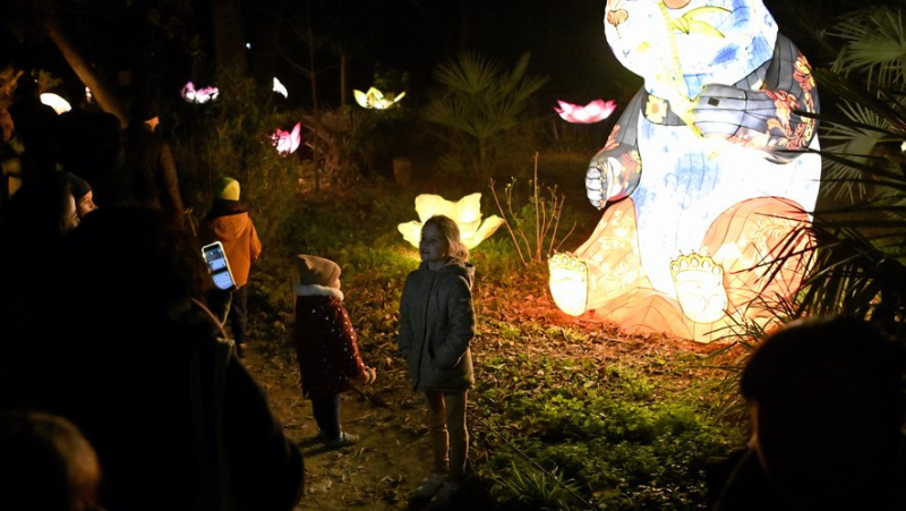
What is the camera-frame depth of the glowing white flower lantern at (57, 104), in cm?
928.9
